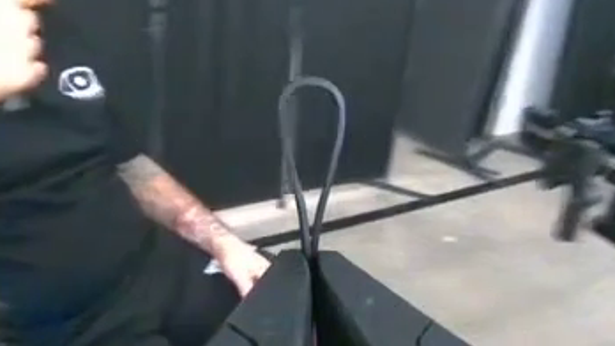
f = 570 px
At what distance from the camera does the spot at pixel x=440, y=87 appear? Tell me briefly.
Its depth is about 2.82m.
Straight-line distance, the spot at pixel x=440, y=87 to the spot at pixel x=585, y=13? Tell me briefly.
Approximately 0.69m.
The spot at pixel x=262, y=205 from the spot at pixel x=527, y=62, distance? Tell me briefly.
Roughly 1.52m in a straight line.
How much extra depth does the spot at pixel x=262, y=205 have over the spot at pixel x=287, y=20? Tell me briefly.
0.37m.
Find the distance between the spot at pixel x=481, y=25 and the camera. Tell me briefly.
That's 2.67m.
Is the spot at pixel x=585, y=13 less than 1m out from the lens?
Nope.
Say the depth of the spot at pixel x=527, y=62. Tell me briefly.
Approximately 2.91m.
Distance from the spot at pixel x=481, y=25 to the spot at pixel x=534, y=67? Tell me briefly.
Approximately 0.42m.
